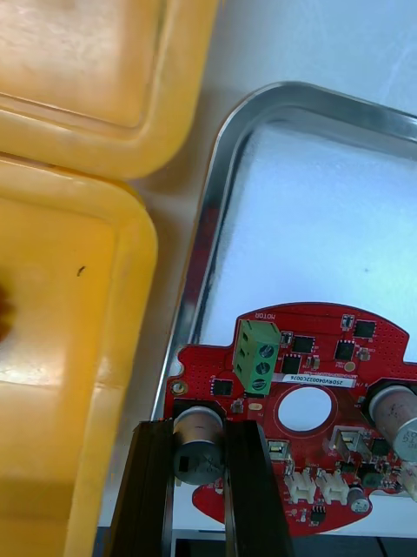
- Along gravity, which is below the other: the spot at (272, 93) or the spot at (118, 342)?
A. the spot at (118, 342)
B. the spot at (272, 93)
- B.
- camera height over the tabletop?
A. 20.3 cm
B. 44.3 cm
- A.
